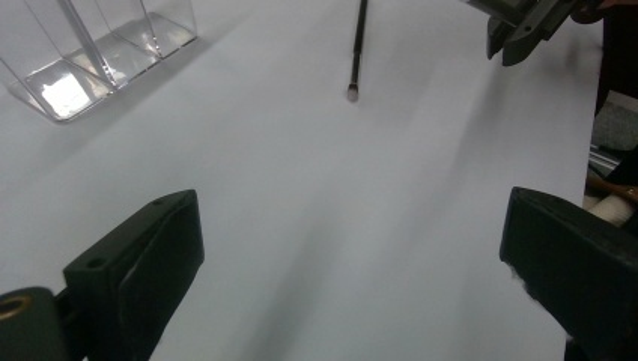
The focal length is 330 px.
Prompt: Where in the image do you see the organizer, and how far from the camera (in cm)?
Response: 97,45, 20.0 cm

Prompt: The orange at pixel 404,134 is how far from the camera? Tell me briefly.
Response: I can't tell, because I don't see any orange.

